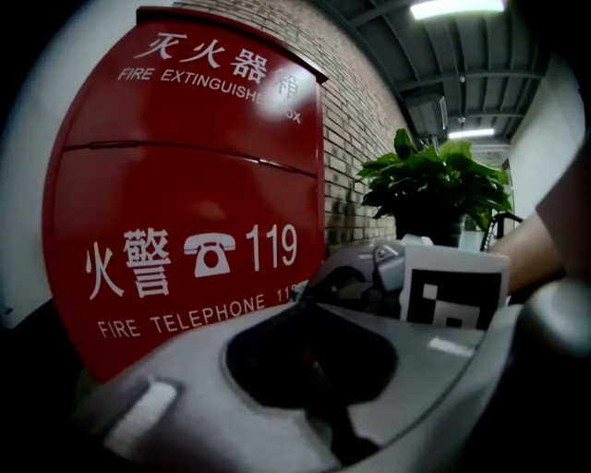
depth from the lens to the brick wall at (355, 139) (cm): 64.6
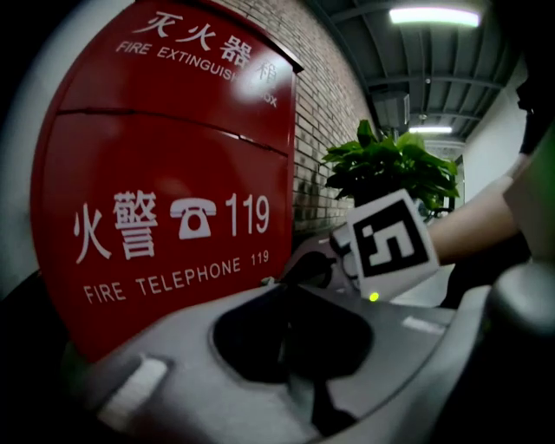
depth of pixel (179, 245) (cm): 11.1
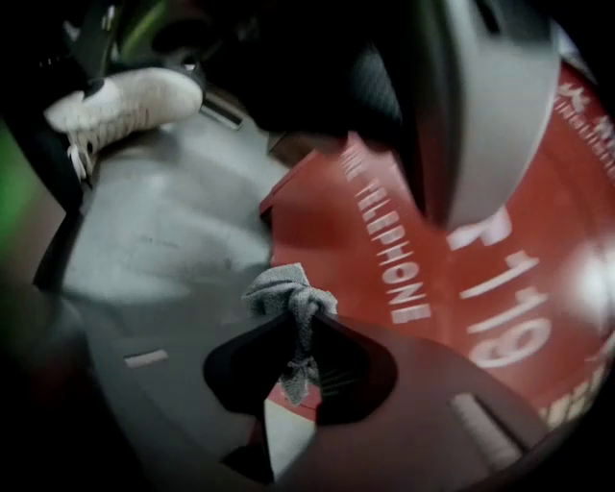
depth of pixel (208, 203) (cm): 20.2
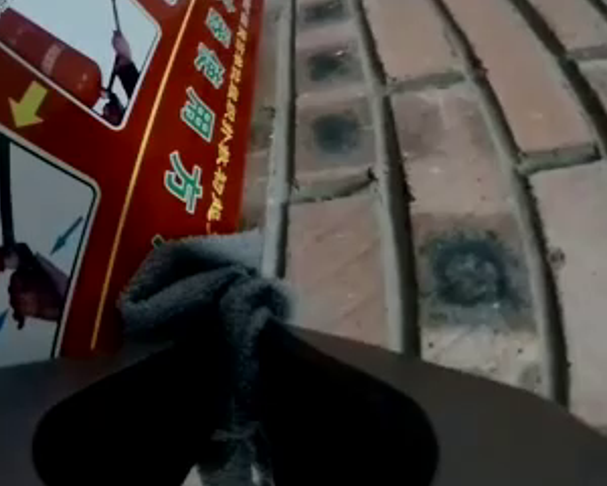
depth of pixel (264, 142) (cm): 18.9
